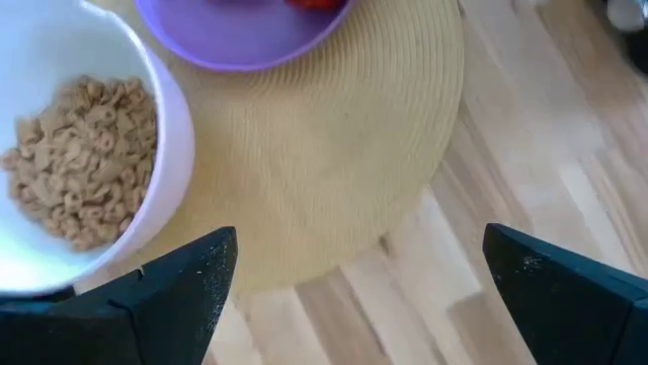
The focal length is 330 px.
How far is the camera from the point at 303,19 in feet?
0.86

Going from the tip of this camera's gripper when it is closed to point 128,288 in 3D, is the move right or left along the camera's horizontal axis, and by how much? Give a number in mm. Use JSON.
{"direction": "left", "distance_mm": 51}

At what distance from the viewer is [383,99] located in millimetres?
262

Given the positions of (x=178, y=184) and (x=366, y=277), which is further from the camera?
(x=366, y=277)

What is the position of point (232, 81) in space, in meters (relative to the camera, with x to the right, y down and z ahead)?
(-0.083, -0.086, 0.277)

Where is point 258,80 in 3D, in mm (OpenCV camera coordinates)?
(-60, -86, 275)

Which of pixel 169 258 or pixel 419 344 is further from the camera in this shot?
pixel 419 344

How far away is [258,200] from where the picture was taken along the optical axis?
0.27 m

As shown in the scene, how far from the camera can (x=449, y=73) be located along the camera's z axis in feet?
0.84

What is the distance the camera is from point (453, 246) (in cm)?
25.5

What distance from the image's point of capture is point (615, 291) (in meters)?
0.06

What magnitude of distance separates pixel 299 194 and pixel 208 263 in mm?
182

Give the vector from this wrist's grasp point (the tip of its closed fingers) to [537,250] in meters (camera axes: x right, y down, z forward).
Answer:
(0.041, -0.002, -0.028)

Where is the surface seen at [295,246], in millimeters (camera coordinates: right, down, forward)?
(-28, 51, 267)

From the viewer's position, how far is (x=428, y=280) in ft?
0.84

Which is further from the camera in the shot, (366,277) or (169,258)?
(366,277)

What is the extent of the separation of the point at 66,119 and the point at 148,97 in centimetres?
6.1

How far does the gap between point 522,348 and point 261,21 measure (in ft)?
1.08

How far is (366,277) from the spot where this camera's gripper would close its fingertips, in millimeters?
164

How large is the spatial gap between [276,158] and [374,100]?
92 millimetres

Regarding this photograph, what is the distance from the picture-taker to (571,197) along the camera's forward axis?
0.802 ft

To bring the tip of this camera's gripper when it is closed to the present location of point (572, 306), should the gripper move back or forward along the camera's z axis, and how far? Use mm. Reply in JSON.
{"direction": "back", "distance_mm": 39}

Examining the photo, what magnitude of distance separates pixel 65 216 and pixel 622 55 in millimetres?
431

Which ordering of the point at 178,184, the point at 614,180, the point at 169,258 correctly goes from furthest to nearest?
1. the point at 614,180
2. the point at 178,184
3. the point at 169,258

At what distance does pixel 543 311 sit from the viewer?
0.260 feet

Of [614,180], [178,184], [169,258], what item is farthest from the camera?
[614,180]

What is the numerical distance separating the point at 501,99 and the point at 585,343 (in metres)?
0.23
